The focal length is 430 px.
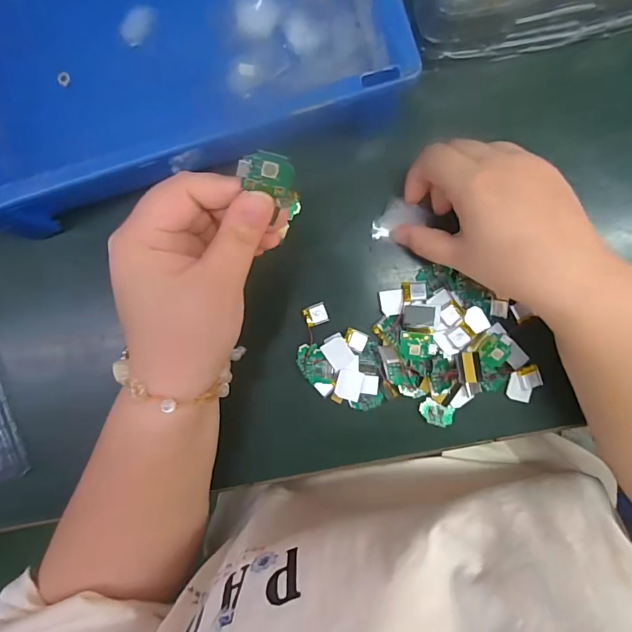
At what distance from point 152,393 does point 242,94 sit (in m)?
0.21

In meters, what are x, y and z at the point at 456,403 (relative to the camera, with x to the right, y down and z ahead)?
(0.104, 0.065, 0.320)

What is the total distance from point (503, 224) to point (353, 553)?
0.20 metres

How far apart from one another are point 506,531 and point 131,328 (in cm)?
21.6

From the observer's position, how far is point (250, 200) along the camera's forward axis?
0.20 meters

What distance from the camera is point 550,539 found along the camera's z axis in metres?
0.21

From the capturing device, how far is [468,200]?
0.25 metres

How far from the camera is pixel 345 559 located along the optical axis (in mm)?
212

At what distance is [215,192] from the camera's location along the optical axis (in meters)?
0.20

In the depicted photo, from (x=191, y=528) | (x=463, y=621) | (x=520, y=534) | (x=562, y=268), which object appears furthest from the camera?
(x=191, y=528)

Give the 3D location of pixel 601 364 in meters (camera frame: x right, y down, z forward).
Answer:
(0.162, 0.028, 0.245)

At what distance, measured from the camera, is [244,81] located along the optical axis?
300 mm

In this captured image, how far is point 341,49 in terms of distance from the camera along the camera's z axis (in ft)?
0.99

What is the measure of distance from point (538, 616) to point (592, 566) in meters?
0.04

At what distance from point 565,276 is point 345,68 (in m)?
0.20

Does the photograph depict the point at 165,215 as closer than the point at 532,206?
Yes

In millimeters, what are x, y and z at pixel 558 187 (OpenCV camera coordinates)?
(148, -78, 262)

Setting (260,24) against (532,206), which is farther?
(260,24)

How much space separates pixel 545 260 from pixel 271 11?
9.94 inches

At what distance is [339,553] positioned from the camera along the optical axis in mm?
217

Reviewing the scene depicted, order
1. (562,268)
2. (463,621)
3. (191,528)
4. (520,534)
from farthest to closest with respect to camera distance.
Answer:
(191,528), (562,268), (520,534), (463,621)

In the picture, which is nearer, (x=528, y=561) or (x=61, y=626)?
(x=528, y=561)

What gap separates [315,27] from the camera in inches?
11.94
